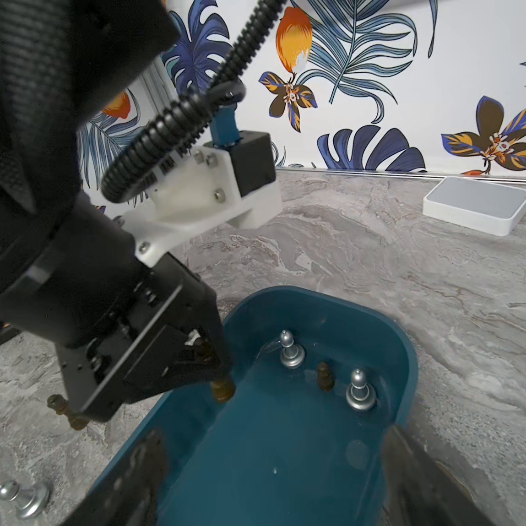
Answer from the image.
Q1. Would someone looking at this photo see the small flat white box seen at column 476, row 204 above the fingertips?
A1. Yes.

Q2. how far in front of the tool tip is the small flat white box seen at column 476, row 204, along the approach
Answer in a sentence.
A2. Counting only the direction the gripper points, the small flat white box seen at column 476, row 204 is ahead of the jaw tips by 318mm.

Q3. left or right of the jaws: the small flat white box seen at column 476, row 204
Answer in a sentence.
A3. Relative to the end effector, the small flat white box seen at column 476, row 204 falls on the right.

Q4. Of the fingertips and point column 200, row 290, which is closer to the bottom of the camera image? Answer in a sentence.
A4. The fingertips are closer to the bottom edge than point column 200, row 290.

